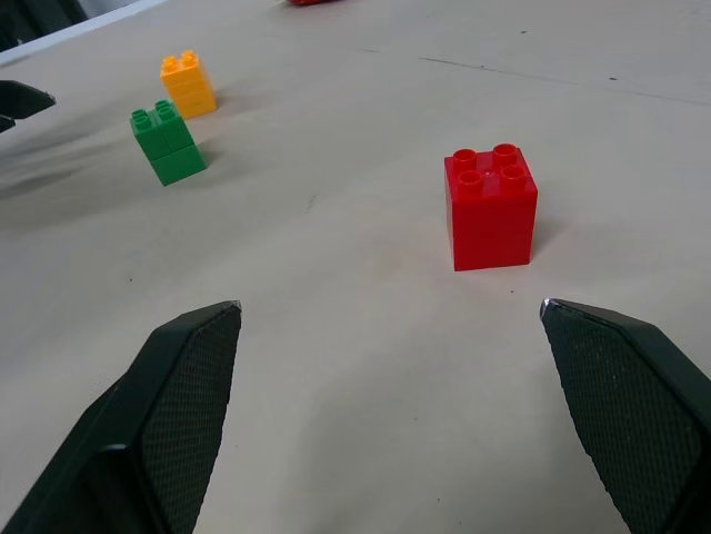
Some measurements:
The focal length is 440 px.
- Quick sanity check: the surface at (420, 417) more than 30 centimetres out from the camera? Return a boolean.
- false
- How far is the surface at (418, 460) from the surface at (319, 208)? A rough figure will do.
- approximately 15 centimetres
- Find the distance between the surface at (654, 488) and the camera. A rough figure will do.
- approximately 6 centimetres
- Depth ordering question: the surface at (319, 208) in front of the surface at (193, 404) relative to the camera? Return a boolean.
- false
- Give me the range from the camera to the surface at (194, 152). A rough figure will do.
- approximately 30 centimetres
